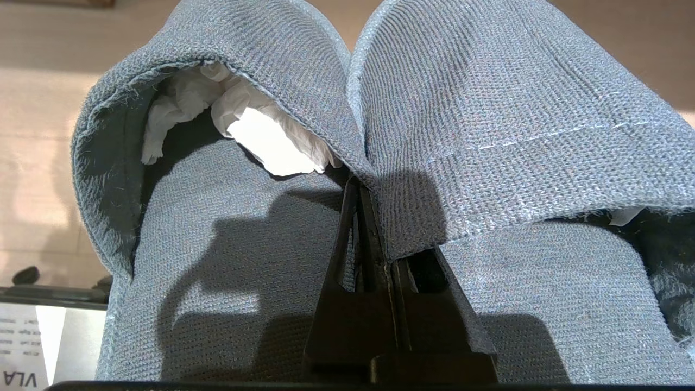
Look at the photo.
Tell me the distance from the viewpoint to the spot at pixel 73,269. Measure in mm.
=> I'd say 581 mm.
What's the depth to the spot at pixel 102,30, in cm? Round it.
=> I'd estimate 63 cm.
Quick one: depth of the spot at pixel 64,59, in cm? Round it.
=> Roughly 62 cm.
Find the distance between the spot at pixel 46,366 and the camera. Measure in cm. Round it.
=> 33 cm, roughly.
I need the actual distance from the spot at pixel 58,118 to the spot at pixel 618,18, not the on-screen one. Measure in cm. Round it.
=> roughly 103 cm
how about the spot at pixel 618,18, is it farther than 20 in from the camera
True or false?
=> true
